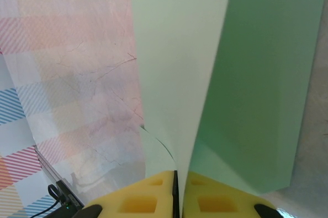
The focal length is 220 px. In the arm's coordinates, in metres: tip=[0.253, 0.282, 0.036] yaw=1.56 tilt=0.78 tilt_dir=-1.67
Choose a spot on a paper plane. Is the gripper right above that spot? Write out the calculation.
Paper plane: pixel (176, 49)
Going straight down, the gripper lands at: (212, 155)
Gap right in the picture ≈ -0.024 m
Gap up in the picture ≈ 0.050 m
Picture right, in the arm's axes = (cos(yaw), sin(yaw)) = (cos(1.56), sin(1.56)) = (0.011, 1.000)
Picture up, in the arm's axes = (-sin(yaw), cos(yaw)) = (-1.000, 0.011)
Move = gap right × picture right + gap up × picture up = -0.024 × (0.011, 1.000) + 0.050 × (-1.000, 0.011) = (-0.050, -0.023) m
New position = tip + move = (0.253, 0.282) + (-0.050, -0.023) = (0.203, 0.259) m
Length of the move = √((-0.050)² + (-0.023)²) = 0.055 m
Lined up (within 0.02 m)? 0.055 ≥ 0.02, so no
